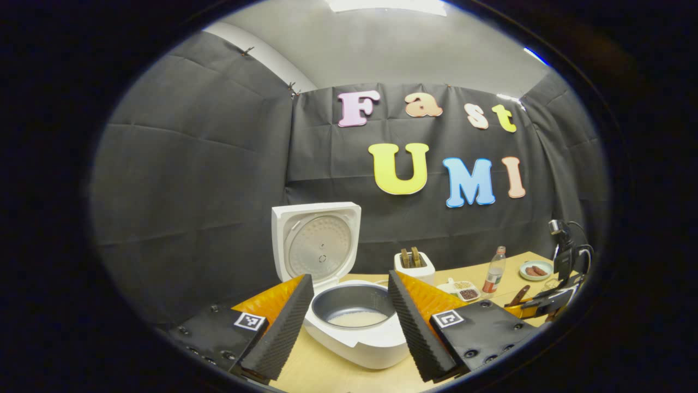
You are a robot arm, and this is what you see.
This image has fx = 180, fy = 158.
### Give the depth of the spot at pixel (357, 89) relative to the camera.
1071mm.

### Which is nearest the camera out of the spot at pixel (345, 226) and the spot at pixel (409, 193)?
The spot at pixel (345, 226).

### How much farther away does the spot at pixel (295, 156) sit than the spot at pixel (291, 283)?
964mm.

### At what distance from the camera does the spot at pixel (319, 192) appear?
1029mm.

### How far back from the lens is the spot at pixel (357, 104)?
1042mm.

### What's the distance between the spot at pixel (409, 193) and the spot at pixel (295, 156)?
769mm.

